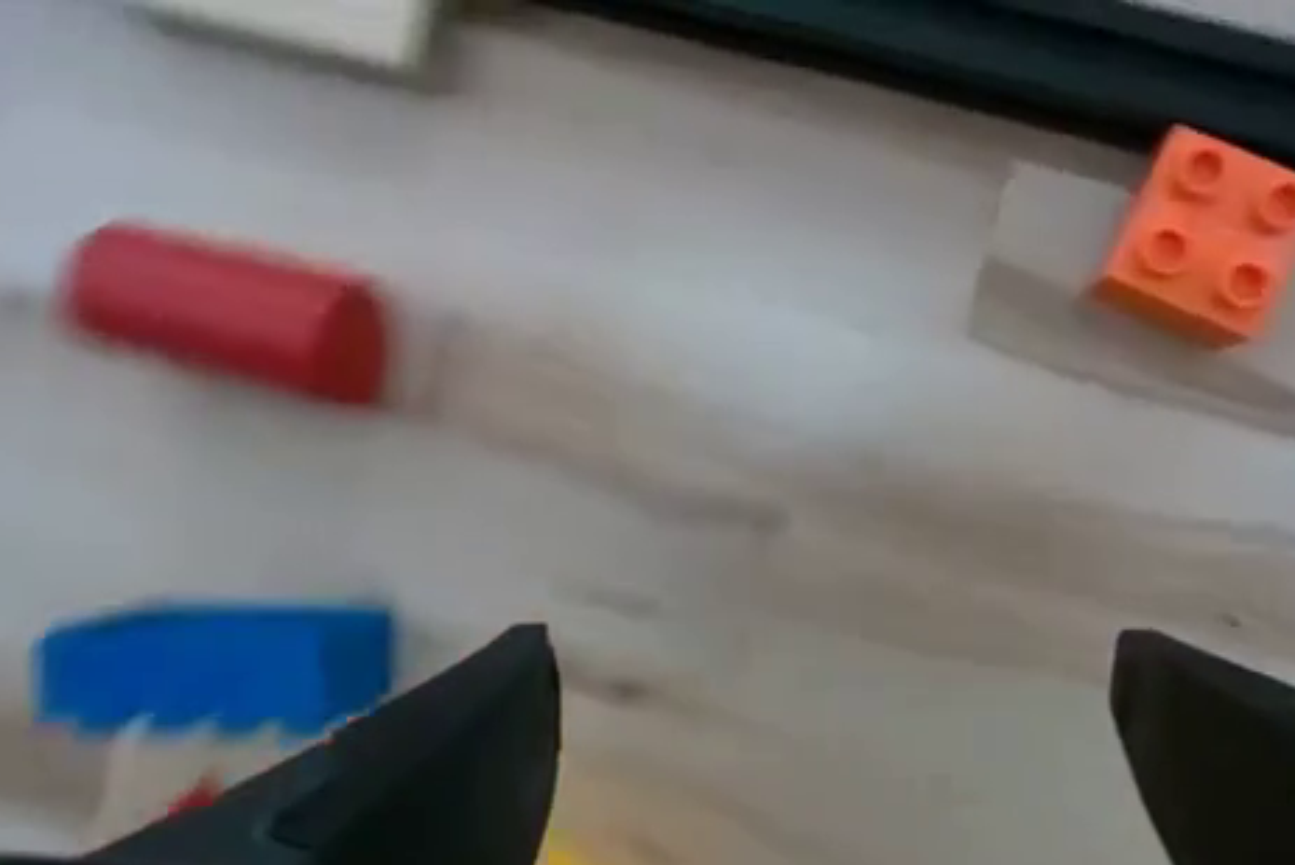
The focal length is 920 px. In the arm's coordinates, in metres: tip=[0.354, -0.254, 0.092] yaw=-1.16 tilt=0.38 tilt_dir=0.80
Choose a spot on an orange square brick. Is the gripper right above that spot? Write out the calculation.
Orange square brick: pixel (1215, 228)
Going straight down, the gripper lands at: (878, 590)
Error right in the image: about 0.066 m
Error up in the image: about 0.073 m
Image right, in the arm's axes = (cos(yaw), sin(yaw)) = (cos(-1.16), sin(-1.16)) = (0.399, -0.917)
Image up, in the arm's axes = (-sin(yaw), cos(yaw)) = (0.917, 0.399)
Move = error right * image right + error up * image up = 0.066 * (0.399, -0.917) + 0.073 * (0.917, 0.399) = (0.093, -0.031) m
Goal = tip + move = (0.354, -0.254) + (0.093, -0.031) = (0.447, -0.285) m
Distance to move = sqrt(0.093^2 + (-0.031)^2) = 0.098 m
Lined up (within 0.02 m)? 0.098 >= 0.02, so no
